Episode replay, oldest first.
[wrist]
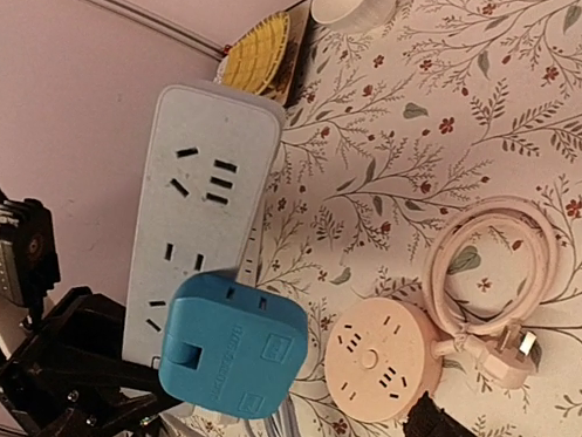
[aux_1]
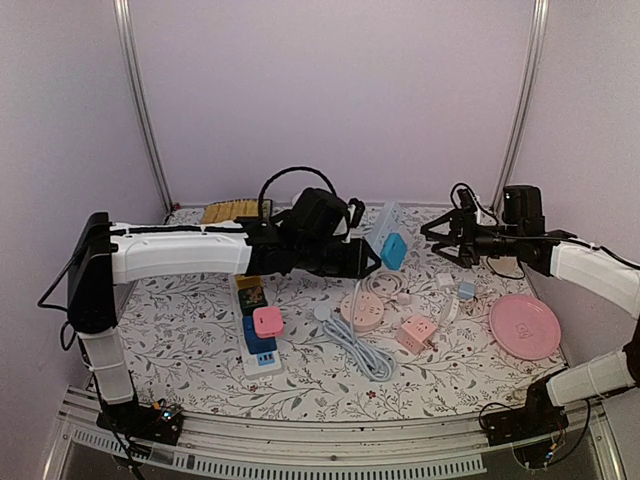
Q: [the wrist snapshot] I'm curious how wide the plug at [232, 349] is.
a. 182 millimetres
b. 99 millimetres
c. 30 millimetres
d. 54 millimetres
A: d
